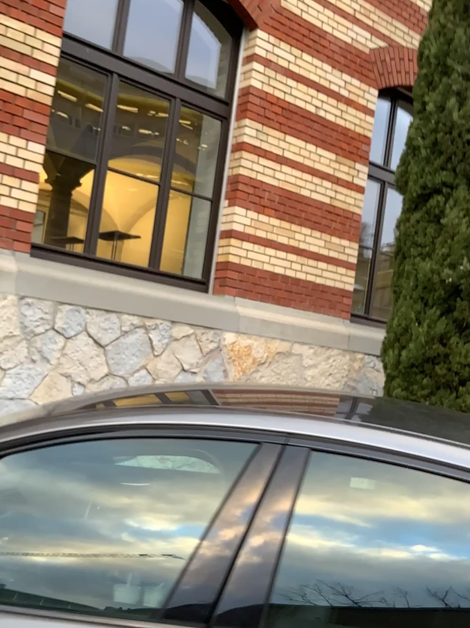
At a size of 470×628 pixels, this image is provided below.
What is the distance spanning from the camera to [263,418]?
156 cm

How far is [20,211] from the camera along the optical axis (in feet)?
16.6

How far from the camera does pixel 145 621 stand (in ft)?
4.48

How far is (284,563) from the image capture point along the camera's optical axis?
1398mm

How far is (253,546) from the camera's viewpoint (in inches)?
55.9

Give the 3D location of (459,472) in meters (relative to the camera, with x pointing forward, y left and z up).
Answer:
(1.45, -0.45, -0.32)

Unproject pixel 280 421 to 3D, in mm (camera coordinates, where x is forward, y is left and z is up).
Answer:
(1536, -97, -229)

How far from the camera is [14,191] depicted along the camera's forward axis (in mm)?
5047

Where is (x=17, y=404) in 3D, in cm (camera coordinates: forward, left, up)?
(491, 146, -61)

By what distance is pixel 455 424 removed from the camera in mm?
1628

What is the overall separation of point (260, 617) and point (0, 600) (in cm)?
51

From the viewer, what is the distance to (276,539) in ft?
4.74

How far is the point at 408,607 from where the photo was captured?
1.34 m
